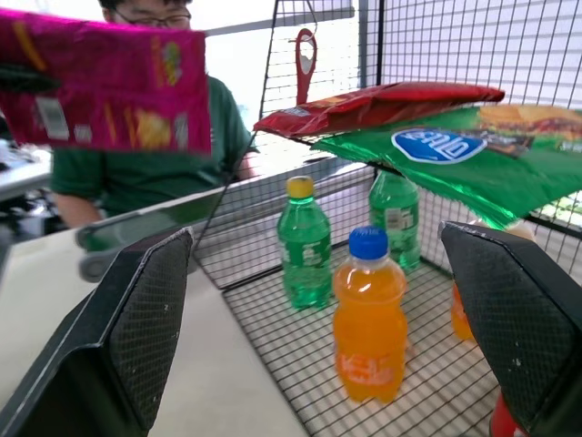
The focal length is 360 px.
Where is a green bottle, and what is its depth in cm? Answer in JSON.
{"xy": [304, 229], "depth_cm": 37.9}
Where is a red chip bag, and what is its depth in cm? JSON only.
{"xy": [373, 106], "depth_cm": 26.5}
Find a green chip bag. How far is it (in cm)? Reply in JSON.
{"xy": [506, 159], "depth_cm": 18.3}
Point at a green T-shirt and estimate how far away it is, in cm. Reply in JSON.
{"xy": [128, 181], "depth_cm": 87.6}
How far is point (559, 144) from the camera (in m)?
0.21
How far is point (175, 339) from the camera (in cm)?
8.3
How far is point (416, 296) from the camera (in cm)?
41.9
